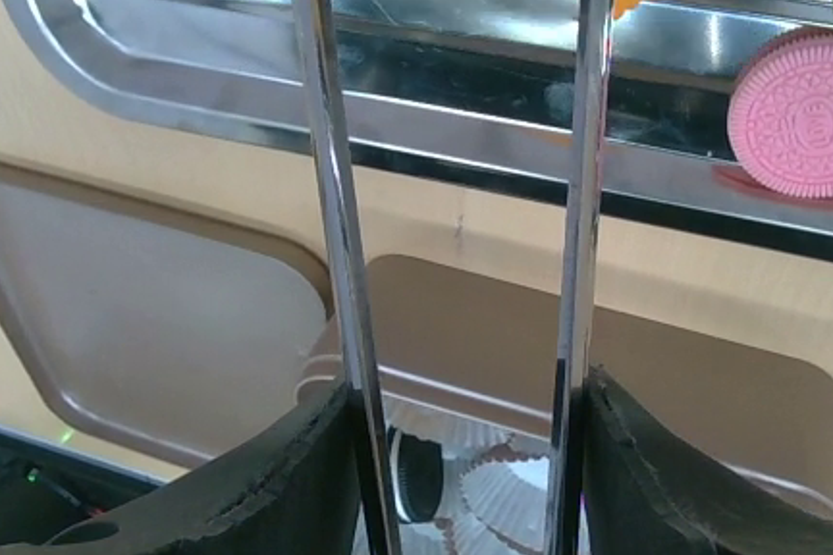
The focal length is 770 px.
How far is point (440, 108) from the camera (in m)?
0.231
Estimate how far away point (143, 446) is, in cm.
43.9
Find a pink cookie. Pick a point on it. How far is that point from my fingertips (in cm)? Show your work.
Where the fingertips would meet: at (472, 386), depth ≈ 14.9 cm
Pink cookie: at (824, 103), depth ≈ 18.8 cm
Ahead = object depth − fingertip depth = 18.8 − 14.9 = 3.9 cm
Right of the fingertips ≈ 8.6 cm
Down from the fingertips ≈ -6.5 cm
Total distance = √(ahead² + right² + down²) = √(3.9² + 8.6² + (-6.5)²) = 11.5 cm
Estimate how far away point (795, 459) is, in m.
0.227
